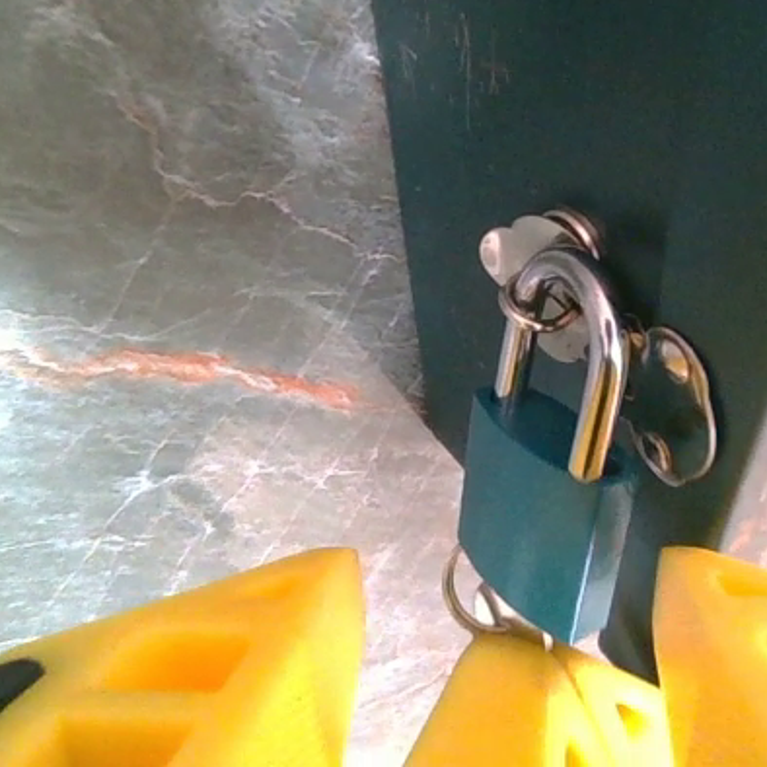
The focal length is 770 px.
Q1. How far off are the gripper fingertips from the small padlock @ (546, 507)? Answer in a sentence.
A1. The Euclidean distance from the gripper fingertips to the small padlock @ (546, 507) is 11 mm.

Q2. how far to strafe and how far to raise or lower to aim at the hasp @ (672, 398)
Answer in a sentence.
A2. Aiming the tool tip at the hasp @ (672, 398) without moving forward requires 19 mm right and 25 mm up.

